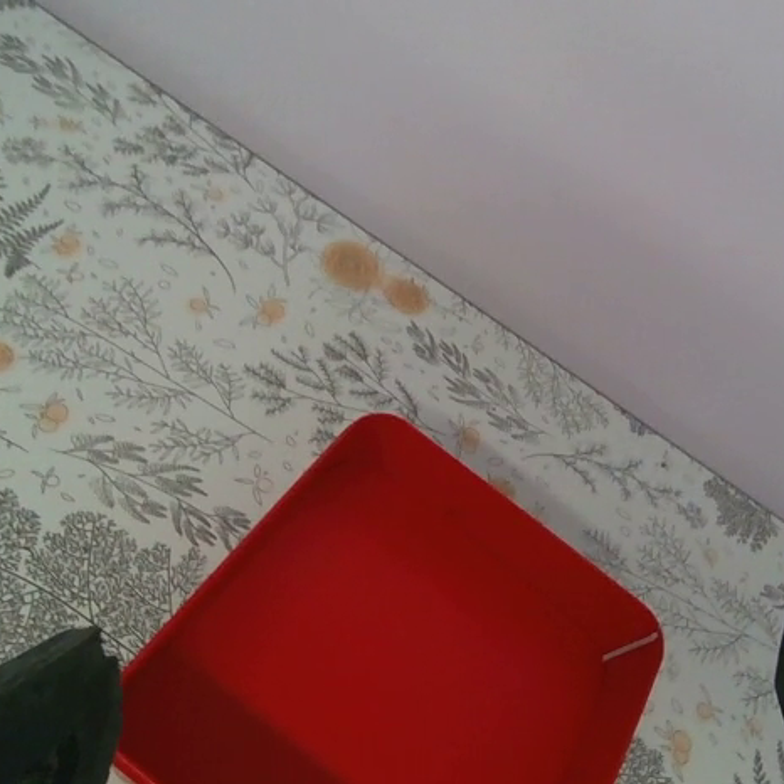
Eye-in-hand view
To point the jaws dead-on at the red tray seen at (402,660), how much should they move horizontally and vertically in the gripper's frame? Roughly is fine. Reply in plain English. The alignment correction needed for the red tray seen at (402,660) in the end effector's frame is 29 mm to the left and 186 mm down.
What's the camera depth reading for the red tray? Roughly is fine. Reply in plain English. About 347 mm.
